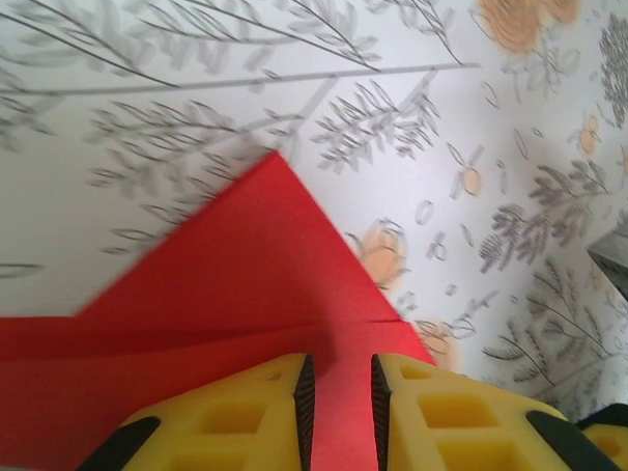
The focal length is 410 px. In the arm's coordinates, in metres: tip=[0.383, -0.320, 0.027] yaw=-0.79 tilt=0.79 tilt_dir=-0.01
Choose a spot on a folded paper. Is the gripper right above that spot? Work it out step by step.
Folded paper: pixel (237, 273)
Spot straight below the gripper: (321, 362)
Offset right in the image ~ -0.022 m
Offset up in the image ~ 0.023 m
Image right, in the arm's axes = (cos(yaw), sin(yaw)) = (cos(-0.79), sin(-0.79)) = (0.704, -0.710)
Image up, in the arm's axes = (-sin(yaw), cos(yaw)) = (0.710, 0.704)
Move = offset right * image right + offset up * image up = -0.022 * (0.704, -0.710) + 0.023 * (0.710, 0.704) = (0.001, 0.032) m
New position = tip + move = (0.383, -0.320) + (0.001, 0.032) = (0.384, -0.288) m
Distance to move = sqrt(0.001**2 + 0.032**2) = 0.032 m
Lined up (within 0.02 m)? 0.032 >= 0.02, so no
